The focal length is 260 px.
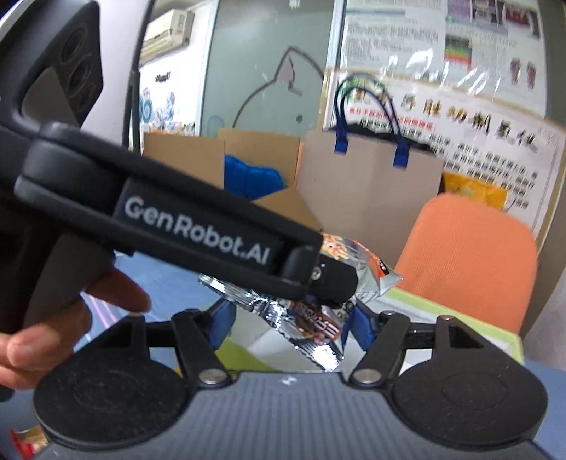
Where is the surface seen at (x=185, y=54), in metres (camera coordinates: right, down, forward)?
(-0.734, -1.247, 1.392)

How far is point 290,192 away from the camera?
2.585 feet

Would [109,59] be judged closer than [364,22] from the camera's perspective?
Yes

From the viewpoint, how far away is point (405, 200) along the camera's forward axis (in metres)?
0.678

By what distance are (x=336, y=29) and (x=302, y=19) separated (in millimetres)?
210

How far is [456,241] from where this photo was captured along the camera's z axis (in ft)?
1.718

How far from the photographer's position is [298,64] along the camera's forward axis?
3.285 feet

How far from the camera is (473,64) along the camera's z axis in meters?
0.588

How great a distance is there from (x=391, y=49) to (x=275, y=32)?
59.7 centimetres

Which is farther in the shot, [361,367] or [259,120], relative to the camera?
[259,120]

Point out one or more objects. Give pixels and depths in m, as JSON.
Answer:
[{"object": "green box", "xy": [482, 323], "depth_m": 0.211}]

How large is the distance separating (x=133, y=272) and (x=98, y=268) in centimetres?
32.1

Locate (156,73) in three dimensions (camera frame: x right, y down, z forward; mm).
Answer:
(-1110, -1330, 1649)

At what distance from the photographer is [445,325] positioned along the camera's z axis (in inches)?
3.11

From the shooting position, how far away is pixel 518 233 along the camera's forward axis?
1.480 ft

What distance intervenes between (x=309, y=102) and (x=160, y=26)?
140.7 cm

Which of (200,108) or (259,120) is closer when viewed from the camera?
(259,120)

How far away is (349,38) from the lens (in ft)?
2.652
